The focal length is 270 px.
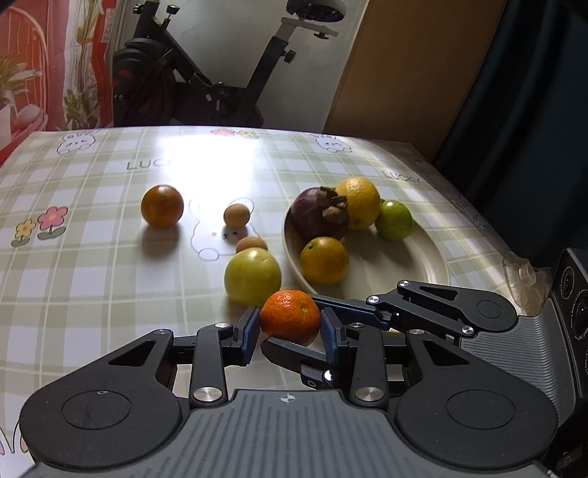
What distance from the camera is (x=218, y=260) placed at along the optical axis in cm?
24.9

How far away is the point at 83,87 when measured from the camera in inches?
24.69

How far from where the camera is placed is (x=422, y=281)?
0.284 metres

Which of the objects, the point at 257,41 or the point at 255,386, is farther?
the point at 257,41

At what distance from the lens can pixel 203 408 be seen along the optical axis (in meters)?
0.056

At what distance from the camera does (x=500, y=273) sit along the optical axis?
35.4 cm

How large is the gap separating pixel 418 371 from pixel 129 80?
1.320m

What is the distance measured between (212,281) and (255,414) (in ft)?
0.619

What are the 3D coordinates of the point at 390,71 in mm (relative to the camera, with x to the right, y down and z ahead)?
(245, -424, 526)

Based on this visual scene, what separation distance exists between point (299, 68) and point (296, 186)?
1066 mm

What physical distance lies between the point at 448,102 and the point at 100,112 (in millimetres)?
1186

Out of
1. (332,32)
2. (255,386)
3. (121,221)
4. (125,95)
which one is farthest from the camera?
(125,95)

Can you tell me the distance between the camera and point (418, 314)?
146mm

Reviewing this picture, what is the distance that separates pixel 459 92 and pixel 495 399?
738 mm

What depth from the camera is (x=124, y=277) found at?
0.687 feet

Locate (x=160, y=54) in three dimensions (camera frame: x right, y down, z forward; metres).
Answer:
(-0.507, -0.766, 0.800)

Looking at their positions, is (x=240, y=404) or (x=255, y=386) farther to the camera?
(x=255, y=386)

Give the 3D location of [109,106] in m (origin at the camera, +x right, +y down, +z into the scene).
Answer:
(-0.736, -0.585, 0.843)

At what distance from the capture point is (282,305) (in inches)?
5.83

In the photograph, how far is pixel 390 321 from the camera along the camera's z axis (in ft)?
0.508

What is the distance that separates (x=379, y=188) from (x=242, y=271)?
29.8cm

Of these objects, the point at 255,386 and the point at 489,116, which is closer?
the point at 255,386

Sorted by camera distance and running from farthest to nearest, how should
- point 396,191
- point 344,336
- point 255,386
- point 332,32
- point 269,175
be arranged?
1. point 332,32
2. point 396,191
3. point 269,175
4. point 255,386
5. point 344,336
